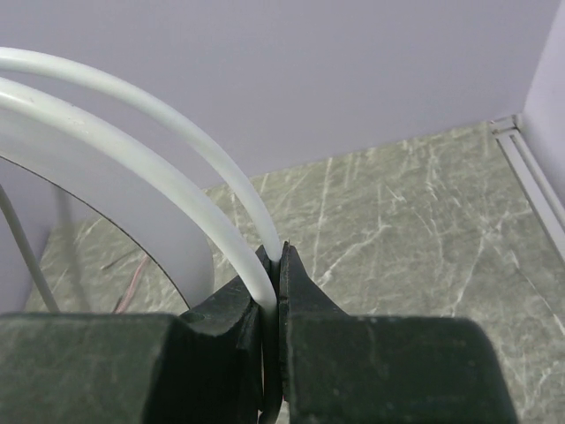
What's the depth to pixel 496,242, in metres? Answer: 0.582 m
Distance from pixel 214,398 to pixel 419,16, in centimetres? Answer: 60.9 cm
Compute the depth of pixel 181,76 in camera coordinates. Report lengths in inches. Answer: 23.1 in
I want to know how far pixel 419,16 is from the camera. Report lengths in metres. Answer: 0.523 m
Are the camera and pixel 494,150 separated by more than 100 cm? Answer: No
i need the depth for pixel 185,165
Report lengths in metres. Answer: 0.774 m
